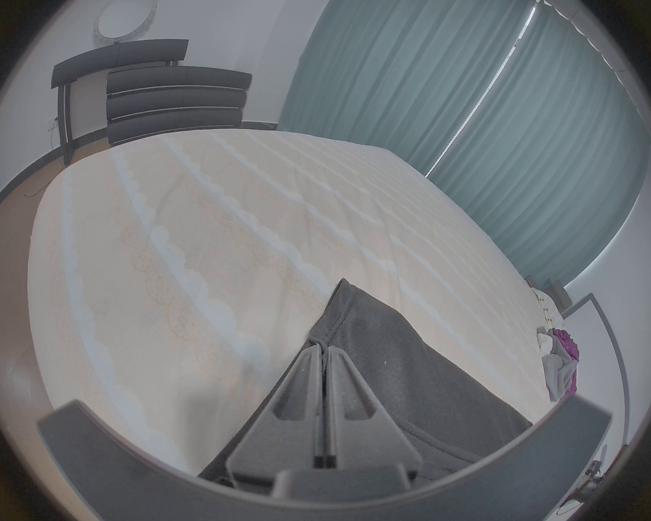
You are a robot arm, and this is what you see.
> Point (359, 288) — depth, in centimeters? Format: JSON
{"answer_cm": 15.3}
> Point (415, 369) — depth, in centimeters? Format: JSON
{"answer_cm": 12.7}
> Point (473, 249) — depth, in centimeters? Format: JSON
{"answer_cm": 45.1}
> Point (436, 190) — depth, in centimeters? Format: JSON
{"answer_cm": 84.0}
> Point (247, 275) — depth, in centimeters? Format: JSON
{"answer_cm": 12.7}
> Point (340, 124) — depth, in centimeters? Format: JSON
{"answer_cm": 138.7}
